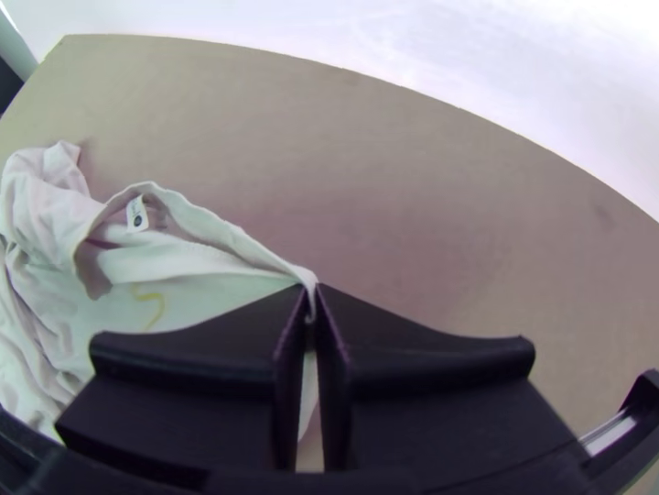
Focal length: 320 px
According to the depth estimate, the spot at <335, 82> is 273 mm from the camera.
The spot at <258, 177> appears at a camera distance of 248 mm.
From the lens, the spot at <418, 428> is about 36 mm away.
